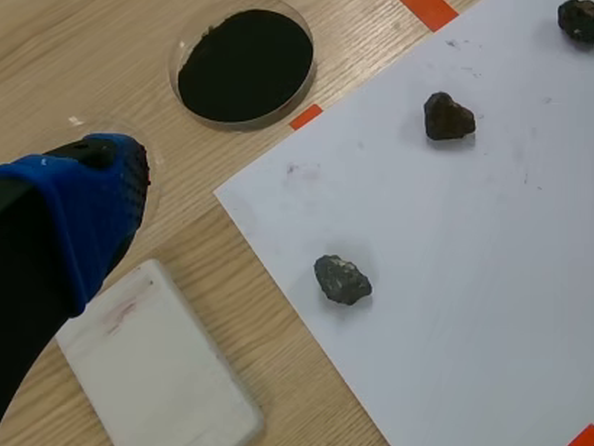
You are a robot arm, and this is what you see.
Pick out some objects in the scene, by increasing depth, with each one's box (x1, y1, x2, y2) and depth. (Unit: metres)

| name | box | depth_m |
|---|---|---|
| dark rock | [314, 255, 372, 306] | 0.270 |
| dark rock | [424, 91, 477, 140] | 0.299 |
| black powder | [178, 10, 313, 123] | 0.343 |
| petri dish | [16, 113, 165, 236] | 0.346 |

